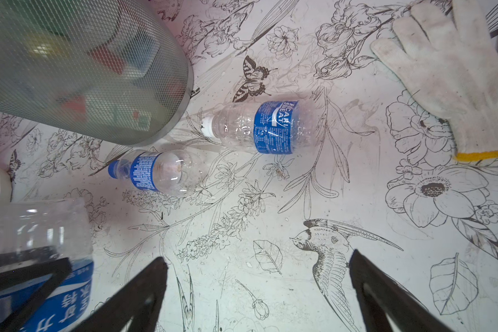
Taking x as the pixel column, increasing rightward, which object would argmin over x return: the white-capped bottle at (271, 127) or the white glove? Answer in JSON.
Answer:
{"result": "the white-capped bottle"}
To move the view from the white-capped bottle at (271, 127) over to the white glove, should the camera pan left or right? Answer in JSON.
Answer:
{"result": "right"}
